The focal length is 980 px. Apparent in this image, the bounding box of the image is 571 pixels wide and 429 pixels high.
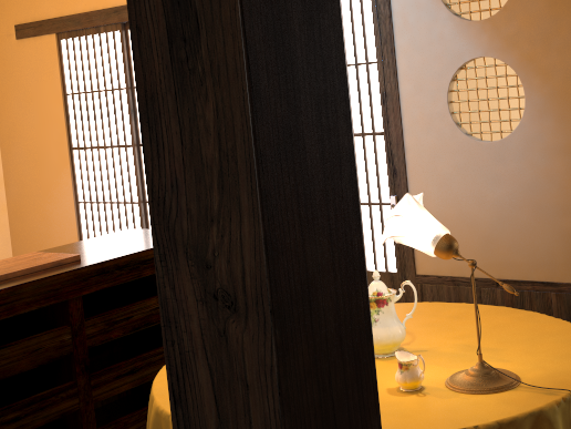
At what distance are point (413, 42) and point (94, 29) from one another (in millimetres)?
2492

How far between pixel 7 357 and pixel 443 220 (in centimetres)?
257

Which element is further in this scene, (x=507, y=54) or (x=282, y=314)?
(x=507, y=54)

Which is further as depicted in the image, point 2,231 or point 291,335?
point 2,231

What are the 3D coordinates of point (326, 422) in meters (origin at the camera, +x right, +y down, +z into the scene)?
(0.03, 0.14, 0.68)

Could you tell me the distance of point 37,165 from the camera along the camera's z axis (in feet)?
23.3

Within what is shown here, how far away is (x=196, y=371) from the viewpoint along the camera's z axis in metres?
0.69

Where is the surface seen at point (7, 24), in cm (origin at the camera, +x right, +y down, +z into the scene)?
(-203, -138, 707)

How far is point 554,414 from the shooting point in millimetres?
2418

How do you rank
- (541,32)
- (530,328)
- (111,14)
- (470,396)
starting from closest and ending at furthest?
(470,396) → (530,328) → (541,32) → (111,14)

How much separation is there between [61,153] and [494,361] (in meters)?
4.73

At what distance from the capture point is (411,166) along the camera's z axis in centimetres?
512

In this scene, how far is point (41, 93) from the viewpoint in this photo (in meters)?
6.95

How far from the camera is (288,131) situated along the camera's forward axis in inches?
25.4

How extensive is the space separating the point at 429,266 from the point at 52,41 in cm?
323

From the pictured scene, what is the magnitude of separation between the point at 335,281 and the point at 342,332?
0.04 m

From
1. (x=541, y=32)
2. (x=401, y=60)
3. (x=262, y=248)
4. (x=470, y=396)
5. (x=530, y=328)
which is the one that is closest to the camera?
(x=262, y=248)

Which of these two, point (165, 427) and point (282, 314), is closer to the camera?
point (282, 314)

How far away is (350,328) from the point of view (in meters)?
0.70

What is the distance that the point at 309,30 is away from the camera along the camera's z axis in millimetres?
662

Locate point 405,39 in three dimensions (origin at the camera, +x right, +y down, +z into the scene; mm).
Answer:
(621, -902, 5007)

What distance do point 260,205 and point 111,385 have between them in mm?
2997

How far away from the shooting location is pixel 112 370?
11.5 feet
